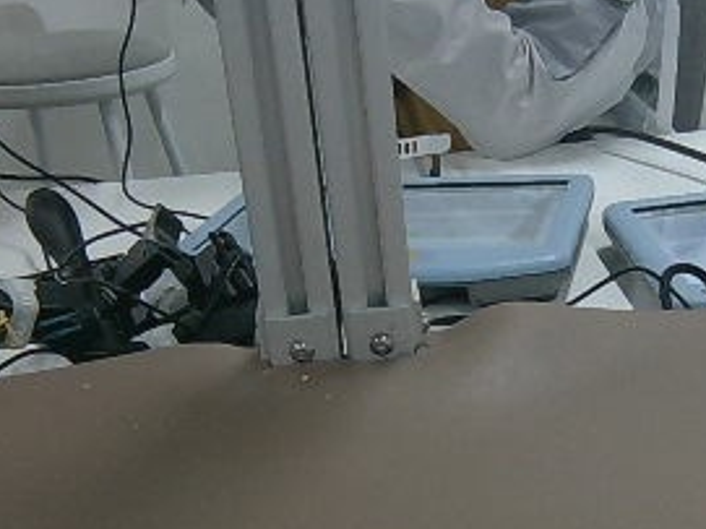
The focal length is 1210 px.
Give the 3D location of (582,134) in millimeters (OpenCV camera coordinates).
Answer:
(240, -138, 1275)

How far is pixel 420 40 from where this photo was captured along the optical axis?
1.15 metres

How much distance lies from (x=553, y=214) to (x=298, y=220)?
18.46 inches

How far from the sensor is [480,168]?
120.2 centimetres

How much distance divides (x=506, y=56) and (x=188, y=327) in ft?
1.71

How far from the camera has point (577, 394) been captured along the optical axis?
1.564 feet

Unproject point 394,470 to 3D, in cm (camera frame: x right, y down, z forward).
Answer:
(1.5, 7.4, 43.5)

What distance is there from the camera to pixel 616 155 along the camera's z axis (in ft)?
3.94

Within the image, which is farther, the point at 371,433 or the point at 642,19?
the point at 642,19

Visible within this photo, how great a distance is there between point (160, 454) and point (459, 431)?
0.11 metres

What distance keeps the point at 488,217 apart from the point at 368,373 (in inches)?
18.29

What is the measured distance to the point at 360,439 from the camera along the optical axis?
46.2 centimetres

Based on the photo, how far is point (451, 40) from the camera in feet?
3.78

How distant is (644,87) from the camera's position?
1.31 m

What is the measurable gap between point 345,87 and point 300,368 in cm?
11.9

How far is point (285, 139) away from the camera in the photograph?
0.49 meters

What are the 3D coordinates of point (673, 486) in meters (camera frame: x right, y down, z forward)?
(0.110, 0.076, 0.403)

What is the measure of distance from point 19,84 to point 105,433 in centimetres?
178.1

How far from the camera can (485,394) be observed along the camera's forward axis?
0.48m
